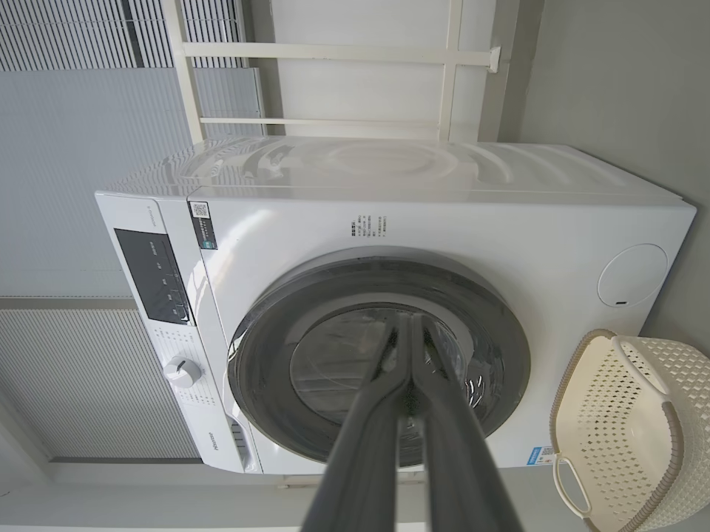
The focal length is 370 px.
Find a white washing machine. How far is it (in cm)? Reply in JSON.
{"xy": [290, 237], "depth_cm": 44.9}
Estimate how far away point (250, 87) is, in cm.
104.7
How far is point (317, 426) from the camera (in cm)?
58.7
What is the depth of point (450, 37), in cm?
101.9
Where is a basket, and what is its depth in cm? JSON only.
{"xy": [687, 433], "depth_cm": 33.9}
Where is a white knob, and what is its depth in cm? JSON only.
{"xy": [181, 370], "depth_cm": 53.8}
